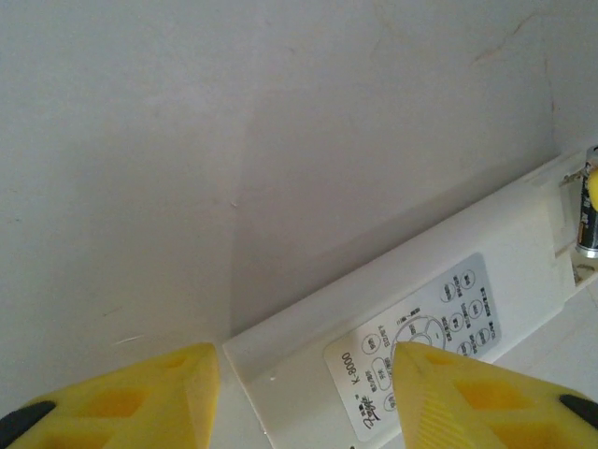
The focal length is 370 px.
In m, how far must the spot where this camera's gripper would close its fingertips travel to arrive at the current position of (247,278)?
0.028

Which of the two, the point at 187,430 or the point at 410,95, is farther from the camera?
the point at 410,95

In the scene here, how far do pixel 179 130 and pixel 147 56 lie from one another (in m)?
0.019

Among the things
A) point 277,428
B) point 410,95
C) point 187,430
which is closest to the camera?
point 187,430

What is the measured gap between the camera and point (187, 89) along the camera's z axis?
0.093 metres

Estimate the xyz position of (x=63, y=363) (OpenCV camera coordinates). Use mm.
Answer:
(-59, 35, 91)

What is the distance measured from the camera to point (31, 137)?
0.270 ft

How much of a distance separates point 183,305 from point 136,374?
1.09 inches

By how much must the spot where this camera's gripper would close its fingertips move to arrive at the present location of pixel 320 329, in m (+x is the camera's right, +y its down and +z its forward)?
(0.004, -0.006, 0.006)

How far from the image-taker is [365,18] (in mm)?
109

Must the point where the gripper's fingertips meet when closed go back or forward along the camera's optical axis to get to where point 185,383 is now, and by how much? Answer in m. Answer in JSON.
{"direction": "back", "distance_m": 0.023}

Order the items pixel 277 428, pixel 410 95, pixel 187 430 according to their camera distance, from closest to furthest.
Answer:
pixel 187 430, pixel 277 428, pixel 410 95

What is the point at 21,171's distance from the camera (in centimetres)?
8.2

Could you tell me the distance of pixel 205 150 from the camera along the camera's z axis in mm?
97

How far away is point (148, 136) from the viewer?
0.300ft

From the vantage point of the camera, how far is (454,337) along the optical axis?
0.117 metres

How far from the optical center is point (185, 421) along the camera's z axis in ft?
0.230

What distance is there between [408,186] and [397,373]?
0.061m

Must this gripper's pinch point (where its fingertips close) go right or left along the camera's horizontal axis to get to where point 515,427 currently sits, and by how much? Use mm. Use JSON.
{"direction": "right", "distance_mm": 32}

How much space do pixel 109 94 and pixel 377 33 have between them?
0.078 meters

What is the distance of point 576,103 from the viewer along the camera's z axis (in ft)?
0.489

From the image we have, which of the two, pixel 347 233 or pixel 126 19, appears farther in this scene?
pixel 347 233

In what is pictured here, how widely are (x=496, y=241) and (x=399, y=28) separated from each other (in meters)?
0.074

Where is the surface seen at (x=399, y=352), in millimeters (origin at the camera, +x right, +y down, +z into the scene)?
(24, 31, 88)

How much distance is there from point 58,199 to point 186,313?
0.042 m

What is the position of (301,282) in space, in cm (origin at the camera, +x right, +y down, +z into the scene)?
(0.1, 1.8, 11.2)

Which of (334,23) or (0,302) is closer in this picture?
(0,302)
